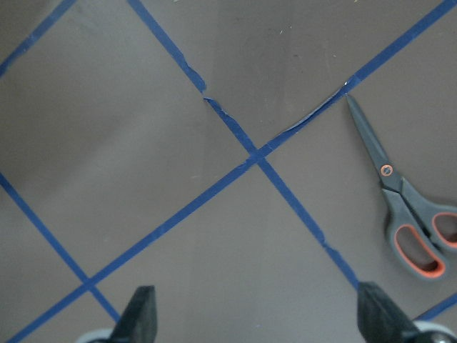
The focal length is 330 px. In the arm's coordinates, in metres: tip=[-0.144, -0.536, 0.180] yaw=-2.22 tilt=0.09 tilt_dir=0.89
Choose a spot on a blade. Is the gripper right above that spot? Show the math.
Blade: pixel (380, 158)
Going straight down, the gripper lands at: (258, 208)
Gap right in the image ≈ 0.116 m
Gap up in the image ≈ 0.049 m
Image right, in the arm's axes = (cos(yaw), sin(yaw)) = (cos(-2.22), sin(-2.22)) = (-0.605, -0.797)
Image up, in the arm's axes = (-sin(yaw), cos(yaw)) = (0.797, -0.605)
Move = gap right × image right + gap up × image up = 0.116 × (-0.605, -0.797) + 0.049 × (0.797, -0.605) = (-0.031, -0.122) m
Target = tip + move = (-0.144, -0.536) + (-0.031, -0.122) = (-0.175, -0.658) m
Distance to move = √((-0.031)² + (-0.122)²) = 0.126 m
Lined up (within 0.02 m)? 0.126 ≥ 0.02, so no
